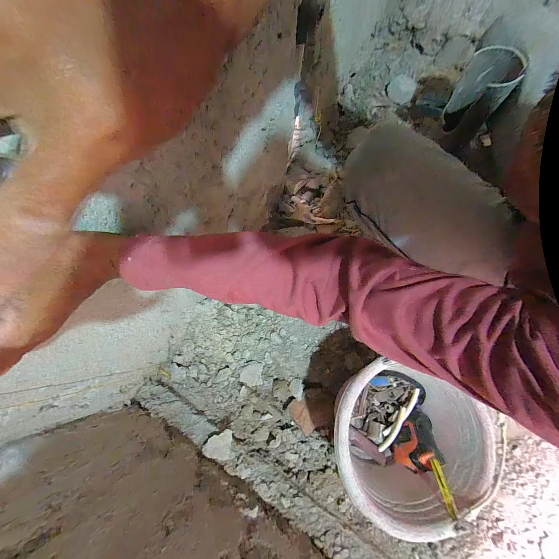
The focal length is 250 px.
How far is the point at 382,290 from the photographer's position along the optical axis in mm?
242

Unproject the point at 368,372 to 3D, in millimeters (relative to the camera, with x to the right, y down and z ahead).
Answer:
(138, 144, 384)

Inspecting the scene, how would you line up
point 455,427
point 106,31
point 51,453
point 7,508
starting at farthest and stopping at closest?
point 455,427
point 51,453
point 7,508
point 106,31

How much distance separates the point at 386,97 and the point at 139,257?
3.254 ft

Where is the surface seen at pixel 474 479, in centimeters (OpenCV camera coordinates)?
(30.4, 31.1, 38.6)

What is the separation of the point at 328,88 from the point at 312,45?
0.562 ft

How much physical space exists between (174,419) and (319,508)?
0.330 m

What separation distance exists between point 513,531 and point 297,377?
0.508 m

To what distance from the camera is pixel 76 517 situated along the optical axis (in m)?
0.250

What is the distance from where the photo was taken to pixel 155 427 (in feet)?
1.532

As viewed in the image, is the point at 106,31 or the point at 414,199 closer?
the point at 106,31

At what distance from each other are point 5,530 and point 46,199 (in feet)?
1.019

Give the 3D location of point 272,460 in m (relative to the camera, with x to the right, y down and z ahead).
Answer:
(-0.014, 0.379, 0.520)

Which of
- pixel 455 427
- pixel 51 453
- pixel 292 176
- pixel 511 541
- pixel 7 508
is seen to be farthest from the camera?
pixel 292 176

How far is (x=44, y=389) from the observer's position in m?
0.293

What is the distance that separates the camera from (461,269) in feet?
1.226

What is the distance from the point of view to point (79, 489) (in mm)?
275

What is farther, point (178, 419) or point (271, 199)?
point (271, 199)

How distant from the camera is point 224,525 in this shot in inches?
14.07

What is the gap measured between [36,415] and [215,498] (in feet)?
0.933

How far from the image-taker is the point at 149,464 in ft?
1.236

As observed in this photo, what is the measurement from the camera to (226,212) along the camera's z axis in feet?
1.619
